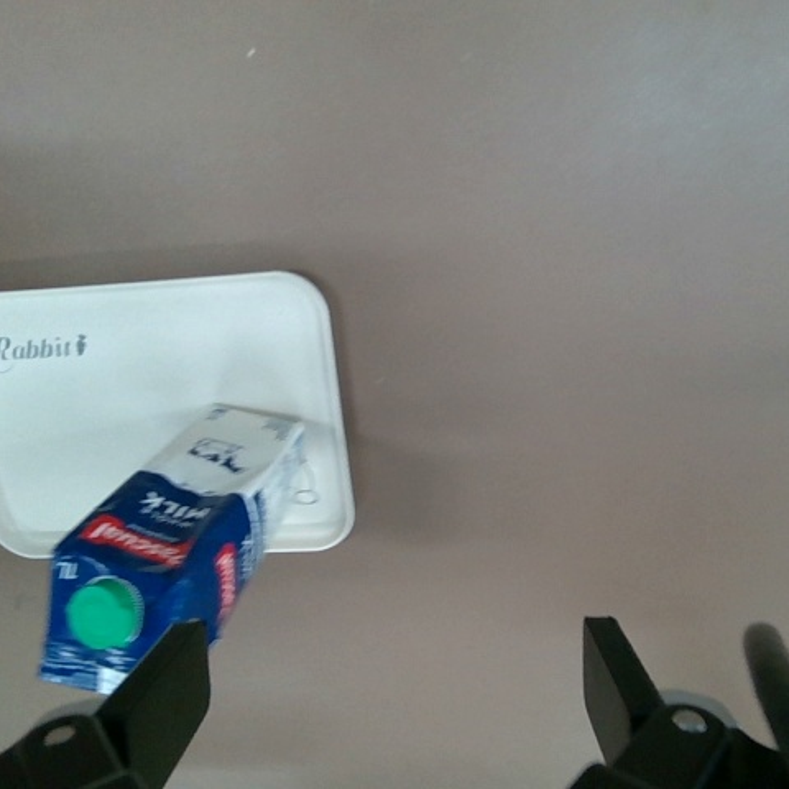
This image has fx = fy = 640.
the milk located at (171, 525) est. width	0.091 m
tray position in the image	(107, 378)
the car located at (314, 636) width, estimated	not in frame
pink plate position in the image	no pink plate in this image
